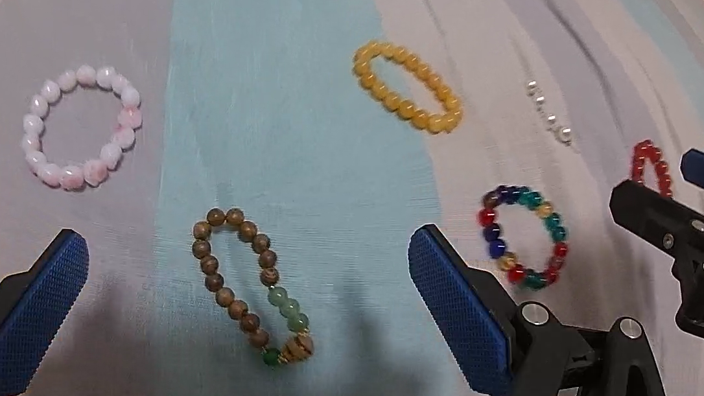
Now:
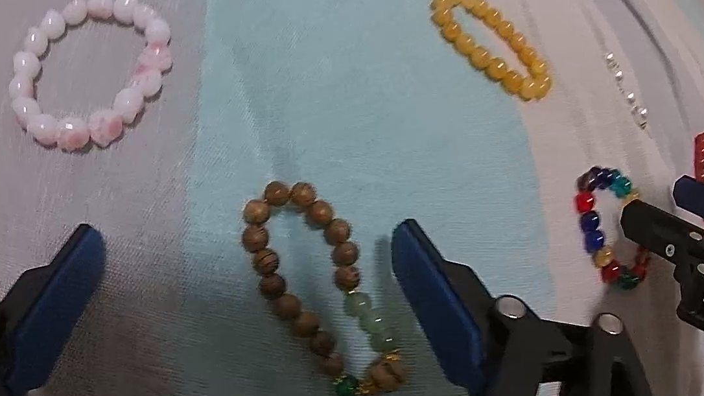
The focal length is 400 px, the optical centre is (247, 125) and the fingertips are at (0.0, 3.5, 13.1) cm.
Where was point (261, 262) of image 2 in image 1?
[205, 265]
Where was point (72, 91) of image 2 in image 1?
[69, 145]
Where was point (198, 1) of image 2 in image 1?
[161, 69]
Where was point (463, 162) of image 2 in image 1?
[368, 189]
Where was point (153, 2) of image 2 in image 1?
[127, 72]
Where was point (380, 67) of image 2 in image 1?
[302, 117]
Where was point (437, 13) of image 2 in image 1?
[358, 65]
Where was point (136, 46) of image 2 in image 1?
[115, 107]
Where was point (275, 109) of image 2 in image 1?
[218, 154]
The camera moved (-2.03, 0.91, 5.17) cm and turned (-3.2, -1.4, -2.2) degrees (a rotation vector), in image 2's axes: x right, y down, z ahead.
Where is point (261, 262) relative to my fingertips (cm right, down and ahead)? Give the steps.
Match in image 1: (205, 265)
Lens distortion: too large to triangulate
Estimated depth ≈ 11.4 cm
Right of the camera ≈ 0.4 cm
Down from the camera ≈ 4.1 cm
Offset = (right, down, depth) − fingertips = (0.4, 4.1, 11.4) − (0.0, 3.5, 13.1) = (0.4, 0.6, -1.7) cm
Between the fingers? yes
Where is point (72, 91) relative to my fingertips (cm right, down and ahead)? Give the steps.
Match in image 1: (69, 145)
Lens distortion: too large to triangulate
Estimated depth ≈ 14.4 cm
Right of the camera ≈ -6.8 cm
Down from the camera ≈ -1.3 cm
Offset = (right, down, depth) − fingertips = (-6.8, -1.3, 14.4) − (0.0, 3.5, 13.1) = (-6.8, -4.8, 1.3) cm
Between the fingers? no
